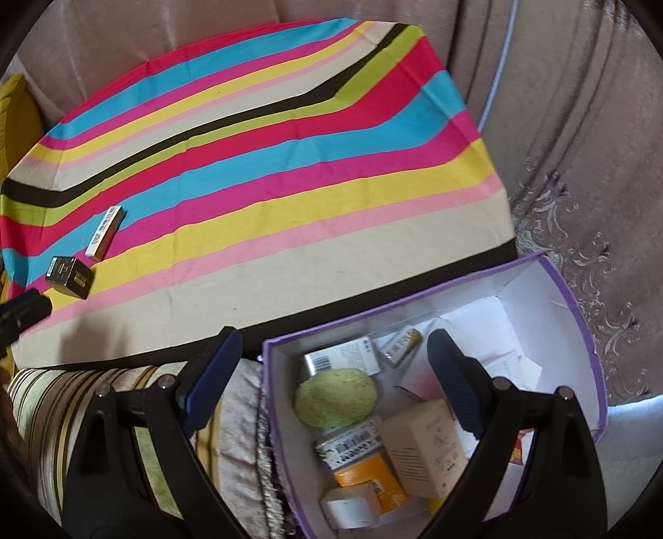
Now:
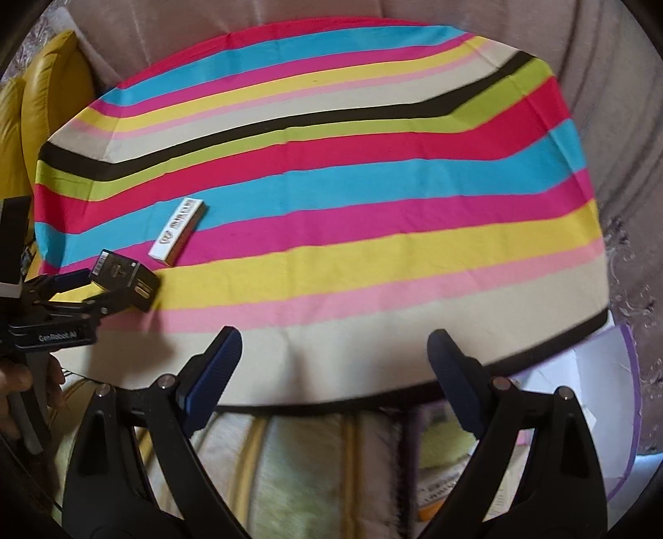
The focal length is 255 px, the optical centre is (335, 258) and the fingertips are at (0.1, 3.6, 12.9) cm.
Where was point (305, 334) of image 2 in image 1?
[181, 290]
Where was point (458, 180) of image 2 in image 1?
[324, 150]
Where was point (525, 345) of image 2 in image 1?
[388, 281]
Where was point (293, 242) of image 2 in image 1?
[178, 224]
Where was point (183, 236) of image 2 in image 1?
[108, 236]
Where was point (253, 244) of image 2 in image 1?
[153, 231]
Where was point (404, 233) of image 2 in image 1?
[262, 201]
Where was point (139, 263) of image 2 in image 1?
[76, 259]
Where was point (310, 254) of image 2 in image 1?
[188, 230]
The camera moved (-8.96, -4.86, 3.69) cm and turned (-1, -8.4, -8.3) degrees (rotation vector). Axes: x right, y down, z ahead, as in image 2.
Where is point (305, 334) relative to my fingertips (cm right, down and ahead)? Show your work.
Same point in image 1: (181, 290)
Lens distortion: too large to triangulate
Depth ~ 18.1 cm
Right of the camera ~ -2.2 cm
Down from the camera ~ 5.6 cm
Offset = (right, down, depth) - fingertips = (-2.2, 5.6, 18.1) - (0.1, 3.6, 12.9) = (-2.3, 2.0, 5.2) cm
Between the fingers? no
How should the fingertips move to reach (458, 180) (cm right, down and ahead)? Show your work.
Same point in image 1: (324, 150)
Lens distortion: too large to triangulate
Depth ~ 25.5 cm
Right of the camera ~ 13.9 cm
Down from the camera ~ -8.7 cm
Offset = (right, down, depth) - fingertips = (13.9, -8.7, 25.5) - (0.1, 3.6, 12.9) = (13.8, -12.3, 12.6) cm
Between the fingers? no
